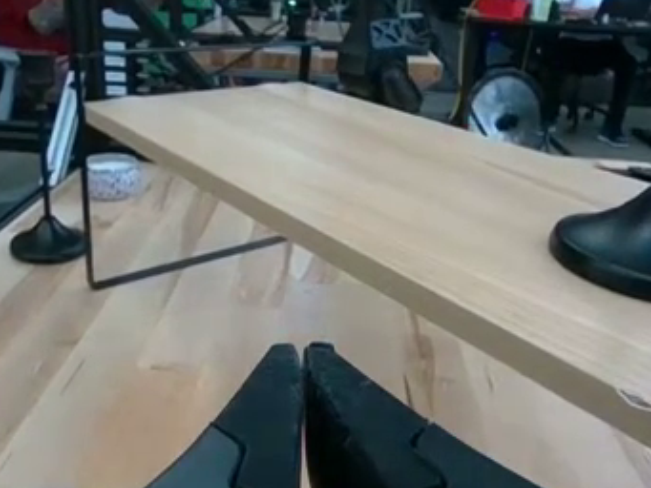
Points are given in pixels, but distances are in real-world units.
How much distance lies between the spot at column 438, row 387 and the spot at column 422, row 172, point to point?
roughly 15.0 cm
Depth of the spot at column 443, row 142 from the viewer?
roughly 39.2 cm
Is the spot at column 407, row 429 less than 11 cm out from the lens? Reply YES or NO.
YES
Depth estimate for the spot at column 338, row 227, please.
roughly 25.7 cm
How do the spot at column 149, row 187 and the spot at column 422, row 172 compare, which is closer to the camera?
the spot at column 422, row 172
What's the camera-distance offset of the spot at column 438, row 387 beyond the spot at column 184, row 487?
roughly 34.8 cm
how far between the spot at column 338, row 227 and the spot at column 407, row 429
roughly 18.5 cm
